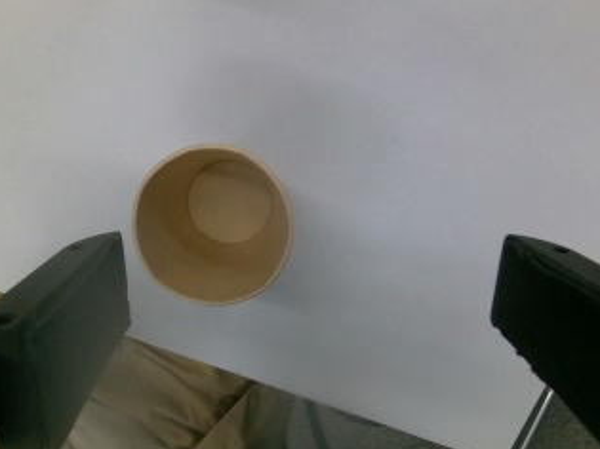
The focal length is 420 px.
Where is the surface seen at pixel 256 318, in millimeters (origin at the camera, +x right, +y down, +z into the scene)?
(-30, 64, 279)

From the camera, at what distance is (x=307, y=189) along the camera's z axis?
0.868 ft

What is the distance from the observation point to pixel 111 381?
37.6 centimetres

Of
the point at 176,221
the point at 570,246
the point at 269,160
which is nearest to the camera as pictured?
the point at 176,221

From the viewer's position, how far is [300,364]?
0.287 metres

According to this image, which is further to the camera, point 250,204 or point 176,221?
point 250,204

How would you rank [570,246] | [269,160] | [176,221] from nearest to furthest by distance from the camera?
[176,221] → [269,160] → [570,246]

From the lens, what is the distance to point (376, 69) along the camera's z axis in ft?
0.831

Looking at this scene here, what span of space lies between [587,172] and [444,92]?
0.346ft

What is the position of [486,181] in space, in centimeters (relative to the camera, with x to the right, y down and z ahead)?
(11.8, -2.7, 27.0)

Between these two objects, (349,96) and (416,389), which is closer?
(349,96)

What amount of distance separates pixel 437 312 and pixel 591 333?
221mm

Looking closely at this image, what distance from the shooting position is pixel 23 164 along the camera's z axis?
0.251 m

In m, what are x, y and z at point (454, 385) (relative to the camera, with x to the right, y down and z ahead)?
(0.107, 0.113, 0.297)

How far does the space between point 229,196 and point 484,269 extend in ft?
0.570

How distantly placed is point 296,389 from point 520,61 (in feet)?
0.840

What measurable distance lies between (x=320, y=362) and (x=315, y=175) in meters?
0.129

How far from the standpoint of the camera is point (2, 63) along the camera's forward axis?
23.8cm

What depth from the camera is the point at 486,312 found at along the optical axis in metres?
0.287

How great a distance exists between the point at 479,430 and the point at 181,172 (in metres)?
0.275

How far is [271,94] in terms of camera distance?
0.252m

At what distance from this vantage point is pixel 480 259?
27.9 centimetres
